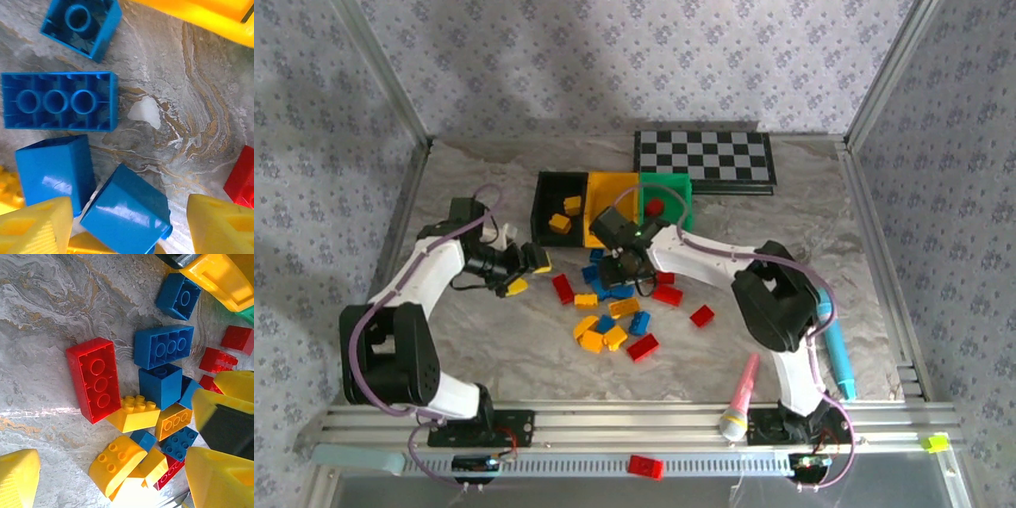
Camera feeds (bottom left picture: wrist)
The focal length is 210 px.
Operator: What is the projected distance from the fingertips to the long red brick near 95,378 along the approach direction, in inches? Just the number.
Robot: 3.1
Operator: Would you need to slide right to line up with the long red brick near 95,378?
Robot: No
